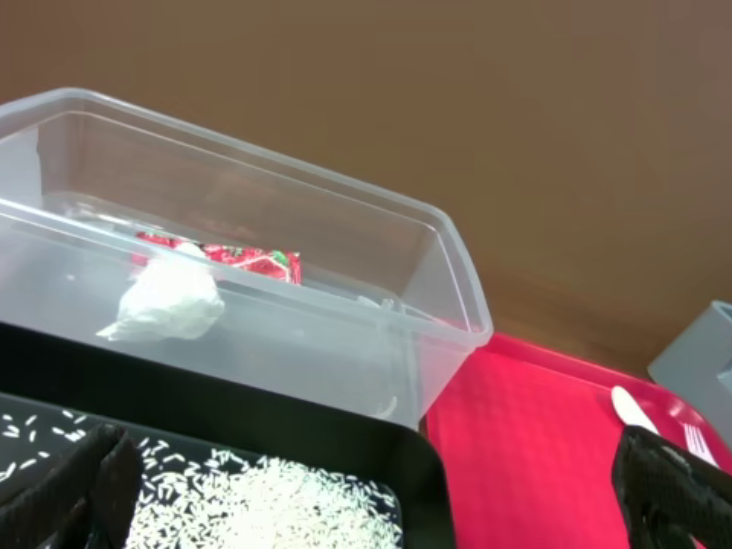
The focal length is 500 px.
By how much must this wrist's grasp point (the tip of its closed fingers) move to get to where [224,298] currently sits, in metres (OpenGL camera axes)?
(-0.074, 0.022, -0.160)

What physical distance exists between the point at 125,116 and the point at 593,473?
445 mm

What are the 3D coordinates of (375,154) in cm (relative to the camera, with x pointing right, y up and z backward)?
(1.2, 14.1, -58.4)

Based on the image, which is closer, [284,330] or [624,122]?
[284,330]

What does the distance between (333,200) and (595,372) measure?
0.300 m

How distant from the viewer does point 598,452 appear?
15.33 inches

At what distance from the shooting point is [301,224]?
0.425 m

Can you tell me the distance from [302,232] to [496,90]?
286mm

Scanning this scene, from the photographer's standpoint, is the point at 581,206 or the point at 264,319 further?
the point at 581,206

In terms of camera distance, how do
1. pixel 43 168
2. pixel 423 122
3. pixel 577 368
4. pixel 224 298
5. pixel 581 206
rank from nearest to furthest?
pixel 224 298, pixel 43 168, pixel 577 368, pixel 423 122, pixel 581 206

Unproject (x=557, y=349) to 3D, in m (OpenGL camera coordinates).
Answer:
(0.203, -0.080, -0.518)

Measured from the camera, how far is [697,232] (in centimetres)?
63.5

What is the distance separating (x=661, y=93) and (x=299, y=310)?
0.517 metres

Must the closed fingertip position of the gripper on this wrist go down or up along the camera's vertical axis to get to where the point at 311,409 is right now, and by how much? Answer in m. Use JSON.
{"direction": "down", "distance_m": 0.040}

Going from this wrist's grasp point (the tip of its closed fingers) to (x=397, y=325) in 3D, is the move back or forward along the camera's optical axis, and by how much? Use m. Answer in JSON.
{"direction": "forward", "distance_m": 0.167}

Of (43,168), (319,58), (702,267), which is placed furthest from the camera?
(702,267)

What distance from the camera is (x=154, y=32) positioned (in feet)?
1.700

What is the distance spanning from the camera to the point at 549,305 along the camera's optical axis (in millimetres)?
606

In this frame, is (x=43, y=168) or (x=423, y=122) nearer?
(x=43, y=168)

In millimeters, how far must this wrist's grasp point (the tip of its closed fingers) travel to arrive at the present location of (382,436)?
197

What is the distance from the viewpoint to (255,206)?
1.365 feet

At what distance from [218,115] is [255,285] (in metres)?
0.381

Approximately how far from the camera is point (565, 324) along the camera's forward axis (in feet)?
1.884

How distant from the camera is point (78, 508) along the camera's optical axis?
0.078 meters

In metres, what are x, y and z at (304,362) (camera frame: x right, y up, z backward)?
(-0.035, -0.050, -0.281)

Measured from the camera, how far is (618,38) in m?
0.519

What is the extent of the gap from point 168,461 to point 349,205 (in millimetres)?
237
